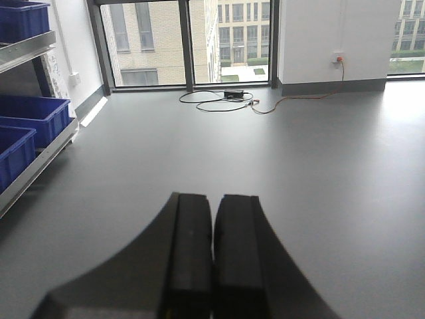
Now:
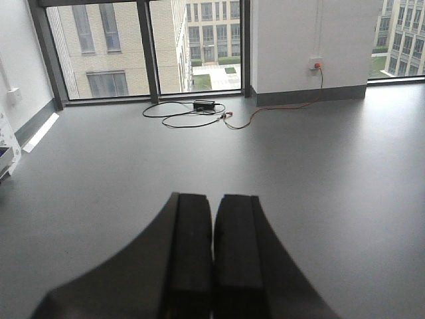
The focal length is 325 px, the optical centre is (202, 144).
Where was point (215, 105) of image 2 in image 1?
[244, 93]
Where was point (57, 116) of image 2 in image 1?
[106, 100]
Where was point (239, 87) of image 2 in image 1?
[266, 79]
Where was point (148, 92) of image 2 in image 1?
[184, 82]
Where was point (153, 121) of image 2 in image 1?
[188, 106]
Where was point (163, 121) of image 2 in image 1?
[197, 106]
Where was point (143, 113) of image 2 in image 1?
[180, 99]
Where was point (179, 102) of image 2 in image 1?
[211, 91]
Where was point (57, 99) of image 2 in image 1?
[106, 85]
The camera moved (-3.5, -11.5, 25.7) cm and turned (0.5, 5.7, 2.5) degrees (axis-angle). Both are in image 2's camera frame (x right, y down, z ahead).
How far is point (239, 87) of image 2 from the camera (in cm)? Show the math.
Same point in image 1: (266, 79)
Lens distortion: small
Without the rotation = (266, 79) rotated by (-0.5, -5.7, -2.5) degrees = (230, 81)
Disparity in x = 230 - 239 = -9 px, too small to triangulate
Depth: about 290.1 cm
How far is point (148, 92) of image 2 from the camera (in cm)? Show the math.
Same point in image 1: (184, 82)
Lens distortion: small
Without the rotation = (184, 82) rotated by (-0.5, -5.7, -2.5) degrees = (149, 86)
Disparity in y = 86 - 92 = -6 px, too small to triangulate
Depth: about 292.5 cm
